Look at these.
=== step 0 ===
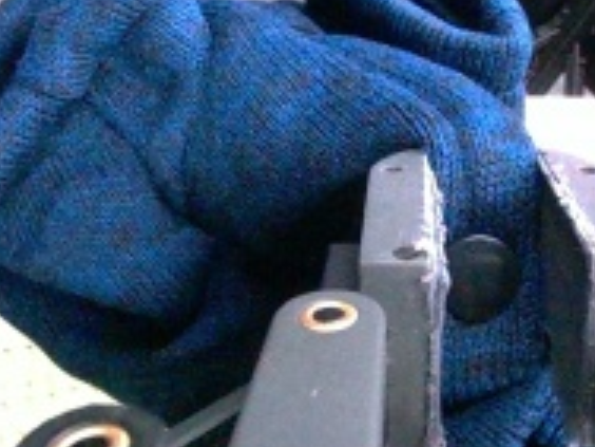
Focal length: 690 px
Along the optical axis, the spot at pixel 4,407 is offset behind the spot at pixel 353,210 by twenty-five centimetres.
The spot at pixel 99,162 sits fourteen centimetres from the camera.
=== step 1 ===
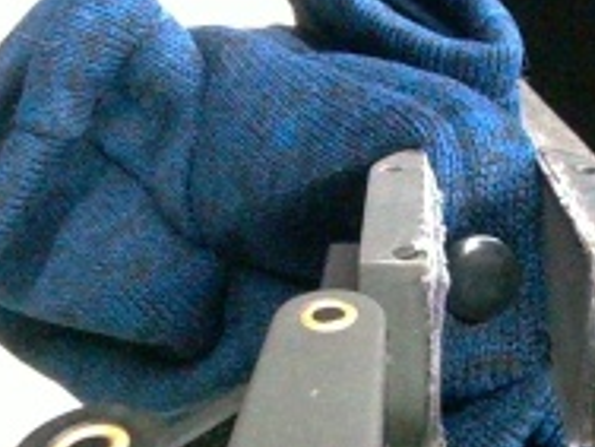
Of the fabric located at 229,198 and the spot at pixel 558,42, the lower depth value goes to the fabric located at 229,198.
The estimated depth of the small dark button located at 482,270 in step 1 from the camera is ten centimetres.
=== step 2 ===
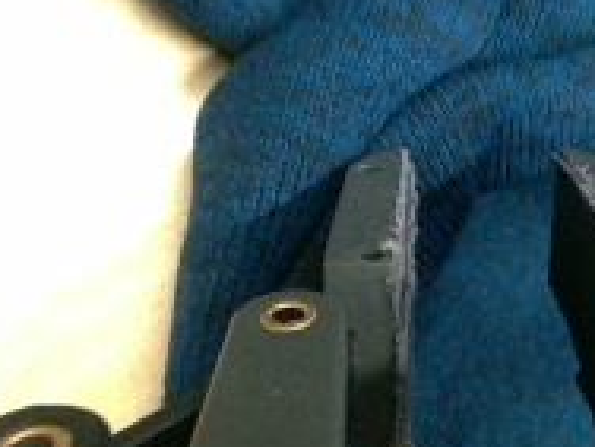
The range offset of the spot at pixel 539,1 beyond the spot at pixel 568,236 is four centimetres.
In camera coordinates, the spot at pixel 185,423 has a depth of seven centimetres.
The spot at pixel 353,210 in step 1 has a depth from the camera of eleven centimetres.
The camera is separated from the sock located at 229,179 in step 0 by twelve centimetres.
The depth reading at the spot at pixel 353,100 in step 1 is eleven centimetres.
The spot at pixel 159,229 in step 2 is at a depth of eleven centimetres.
